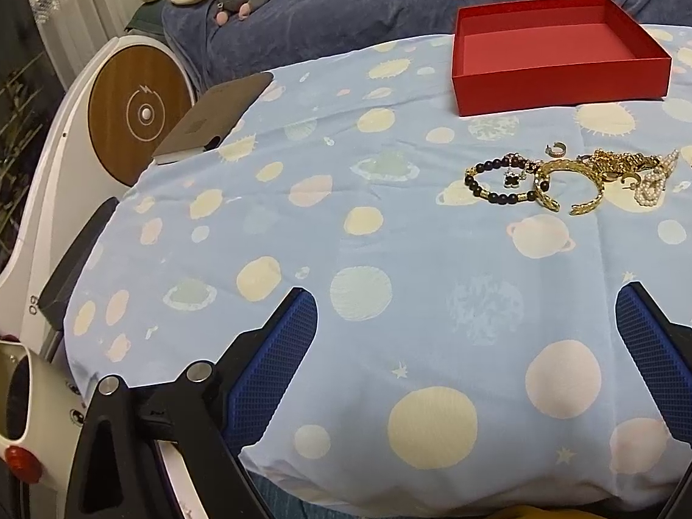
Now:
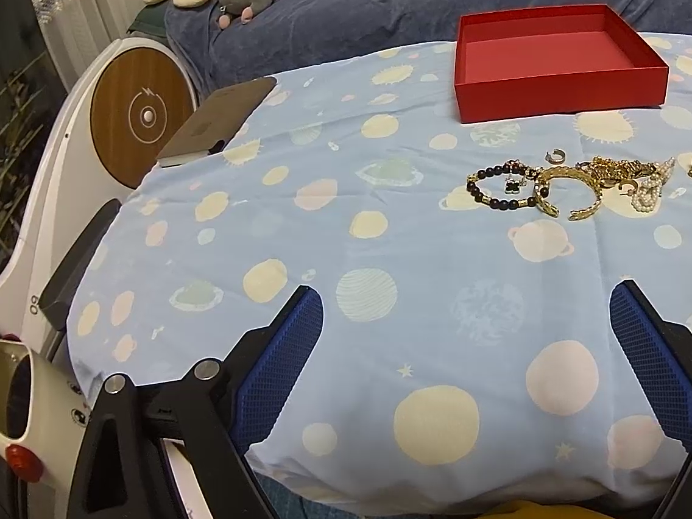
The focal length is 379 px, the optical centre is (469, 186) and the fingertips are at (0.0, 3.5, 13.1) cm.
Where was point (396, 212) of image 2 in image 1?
[392, 207]
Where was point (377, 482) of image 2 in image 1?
[371, 486]
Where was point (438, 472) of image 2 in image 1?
[434, 476]
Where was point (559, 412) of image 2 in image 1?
[559, 415]
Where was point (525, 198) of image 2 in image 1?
[525, 192]
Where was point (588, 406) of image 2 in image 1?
[589, 408]
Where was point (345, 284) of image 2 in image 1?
[338, 282]
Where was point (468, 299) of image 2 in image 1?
[464, 297]
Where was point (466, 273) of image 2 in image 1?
[462, 269]
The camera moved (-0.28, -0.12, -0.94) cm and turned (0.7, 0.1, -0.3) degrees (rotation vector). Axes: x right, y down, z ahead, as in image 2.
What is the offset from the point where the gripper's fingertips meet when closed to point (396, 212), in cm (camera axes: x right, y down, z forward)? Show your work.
Same point in image 1: (392, 207)
Lens distortion: small
With the camera's turn undone = (392, 207) rotated by (-0.7, -0.1, 0.3) degrees = (391, 211)
Parallax in x = 391 - 396 = -5 px, too small to triangulate
Depth by eye: about 33.1 cm
Right of the camera = (x - centre x) * depth / focal length = (396 - 469) * 33.1 / 379 = -6.4 cm
Down from the camera = (y - centre y) * depth / focal length = (212 - 186) * 33.1 / 379 = 2.3 cm
Offset = (right, down, depth) - fingertips = (-6.4, 2.3, 33.1) - (0.0, 3.5, 13.1) = (-6.4, -1.2, 20.0) cm
Would the fingertips close on that exact spot? no
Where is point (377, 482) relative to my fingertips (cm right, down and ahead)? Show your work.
Same point in image 1: (371, 486)
Lens distortion: too large to triangulate
Depth by eye: about 16.8 cm
Right of the camera: about -5.4 cm
Down from the camera: about 17.5 cm
Offset = (right, down, depth) - fingertips = (-5.4, 17.5, 16.8) - (0.0, 3.5, 13.1) = (-5.4, 14.0, 3.7) cm
Would the fingertips close on that exact spot? no
